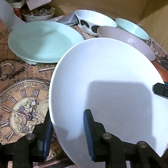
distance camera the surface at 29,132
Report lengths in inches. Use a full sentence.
The camera is separated from the surface at 29,132 by 5.0 in.
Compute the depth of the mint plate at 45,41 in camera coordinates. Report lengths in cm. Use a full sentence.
The camera sees the mint plate at 45,41 at a depth of 26.2 cm.
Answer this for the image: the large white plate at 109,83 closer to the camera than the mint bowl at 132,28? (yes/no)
Yes
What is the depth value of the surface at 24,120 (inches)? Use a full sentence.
From the viewpoint of this photo, the surface at 24,120 is 5.3 in away.
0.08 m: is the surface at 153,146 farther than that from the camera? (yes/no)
Yes
